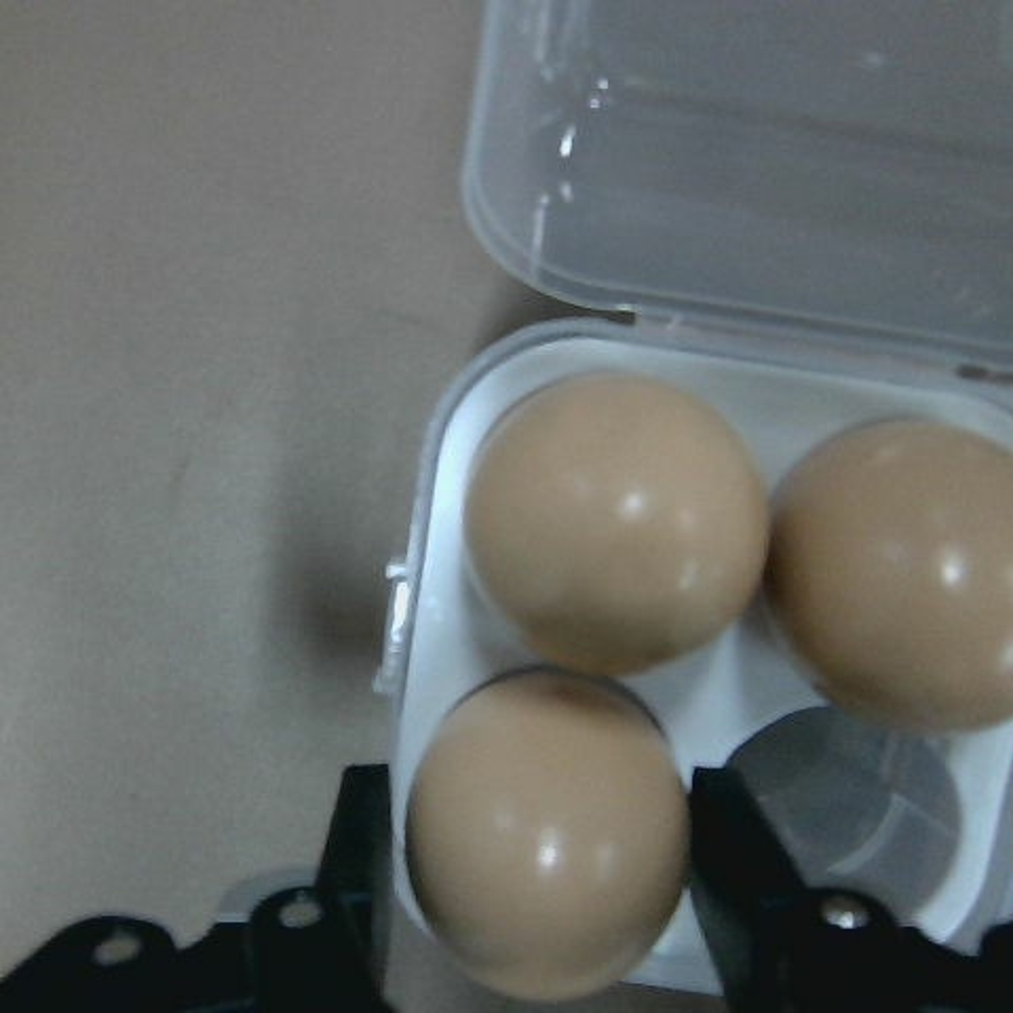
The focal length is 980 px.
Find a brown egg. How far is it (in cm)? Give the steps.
Location: (549, 803)
Opposite edges: (408, 835), (686, 835)
Apparent span = 686 − 408 = 278 px
Physical span ≈ 3.7 cm
Distance = focal length × physical span / apparent span = 980 × 3.7 / 278 = 13.0 cm
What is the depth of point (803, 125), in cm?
17.1
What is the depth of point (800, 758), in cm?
17.8
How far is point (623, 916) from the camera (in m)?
0.123
